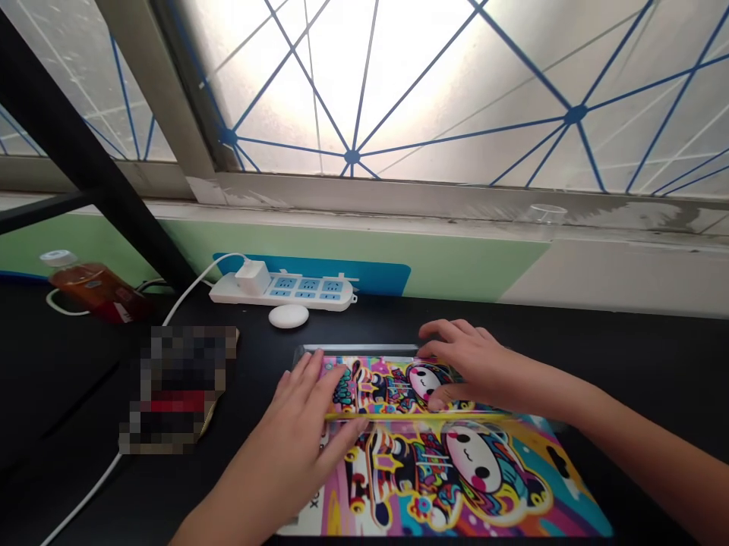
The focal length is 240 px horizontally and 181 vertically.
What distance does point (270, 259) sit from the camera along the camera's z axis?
420 millimetres

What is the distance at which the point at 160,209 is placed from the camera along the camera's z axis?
1.223 feet

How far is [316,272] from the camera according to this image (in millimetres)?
439

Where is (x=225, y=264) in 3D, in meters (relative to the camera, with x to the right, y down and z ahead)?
(-0.262, -0.022, 0.436)

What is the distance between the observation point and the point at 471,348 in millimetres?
254

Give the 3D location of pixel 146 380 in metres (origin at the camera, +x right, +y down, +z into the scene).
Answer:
(-0.227, 0.149, 0.238)

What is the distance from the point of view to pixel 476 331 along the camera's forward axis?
28.9cm

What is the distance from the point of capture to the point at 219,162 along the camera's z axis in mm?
342

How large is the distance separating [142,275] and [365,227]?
1.522ft

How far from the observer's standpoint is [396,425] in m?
0.271

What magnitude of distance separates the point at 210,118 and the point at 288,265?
11.34 inches

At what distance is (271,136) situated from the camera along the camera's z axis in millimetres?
312

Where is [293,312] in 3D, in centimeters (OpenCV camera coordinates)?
(-11.3, 8.3, 37.1)

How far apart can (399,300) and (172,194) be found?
0.494 meters

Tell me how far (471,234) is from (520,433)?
324mm

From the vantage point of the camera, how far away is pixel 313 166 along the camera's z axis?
0.348 meters

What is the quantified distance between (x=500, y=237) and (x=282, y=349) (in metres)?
0.393
